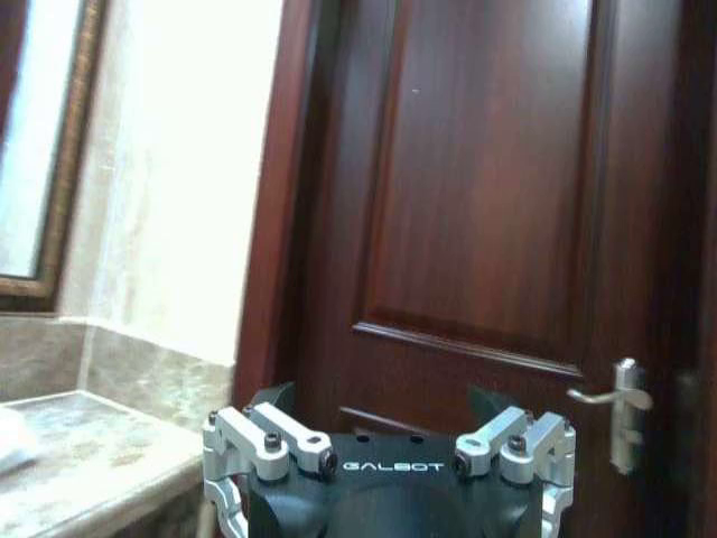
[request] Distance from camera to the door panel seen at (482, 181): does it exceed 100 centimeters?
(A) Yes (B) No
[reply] B
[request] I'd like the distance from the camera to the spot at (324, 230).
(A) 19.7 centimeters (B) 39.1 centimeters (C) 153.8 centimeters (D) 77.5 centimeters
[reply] D
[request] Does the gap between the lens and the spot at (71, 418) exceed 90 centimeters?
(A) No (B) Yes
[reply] A
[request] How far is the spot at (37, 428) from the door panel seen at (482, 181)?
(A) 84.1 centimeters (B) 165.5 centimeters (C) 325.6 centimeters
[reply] A
